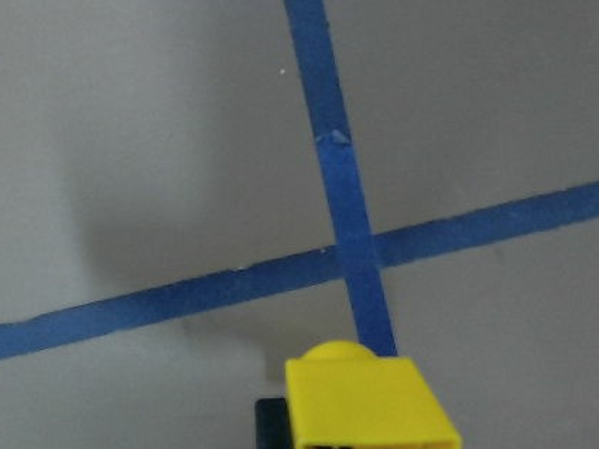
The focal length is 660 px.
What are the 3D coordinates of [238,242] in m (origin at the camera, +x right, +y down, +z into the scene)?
(-0.018, 0.005, 0.186)

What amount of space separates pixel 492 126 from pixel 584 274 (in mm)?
51

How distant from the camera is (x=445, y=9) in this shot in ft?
0.582

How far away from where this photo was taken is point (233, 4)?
0.173 metres

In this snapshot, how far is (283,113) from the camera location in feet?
0.590

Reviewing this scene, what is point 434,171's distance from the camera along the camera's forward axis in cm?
18.6

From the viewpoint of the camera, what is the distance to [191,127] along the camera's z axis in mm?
179

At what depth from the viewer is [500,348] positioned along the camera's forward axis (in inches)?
7.77

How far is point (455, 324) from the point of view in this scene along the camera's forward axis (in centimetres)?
19.5

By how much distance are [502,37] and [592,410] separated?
4.45 inches

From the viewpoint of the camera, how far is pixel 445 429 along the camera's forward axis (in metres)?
0.131

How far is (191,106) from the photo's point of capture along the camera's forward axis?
0.583 feet

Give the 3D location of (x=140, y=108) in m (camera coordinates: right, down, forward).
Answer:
(-0.044, -0.032, 0.177)

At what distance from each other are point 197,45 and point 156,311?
0.076 meters

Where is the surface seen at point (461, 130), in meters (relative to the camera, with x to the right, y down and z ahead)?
(0.045, -0.026, 0.184)

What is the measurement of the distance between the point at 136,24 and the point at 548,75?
11.3 cm

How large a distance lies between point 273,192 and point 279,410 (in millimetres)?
61

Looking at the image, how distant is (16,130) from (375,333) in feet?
0.383
